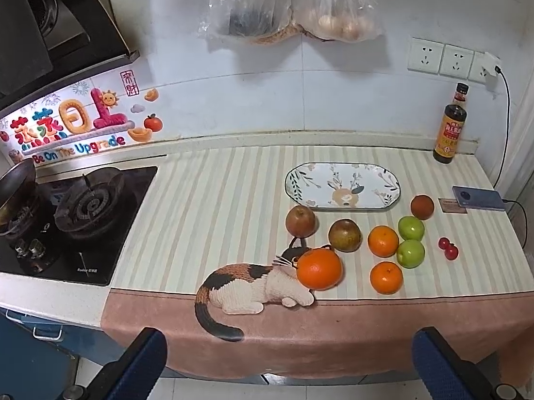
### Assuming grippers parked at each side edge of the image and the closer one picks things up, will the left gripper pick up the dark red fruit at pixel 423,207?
No.

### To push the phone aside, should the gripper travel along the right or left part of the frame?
Right.

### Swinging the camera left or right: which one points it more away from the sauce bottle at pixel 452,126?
Left.

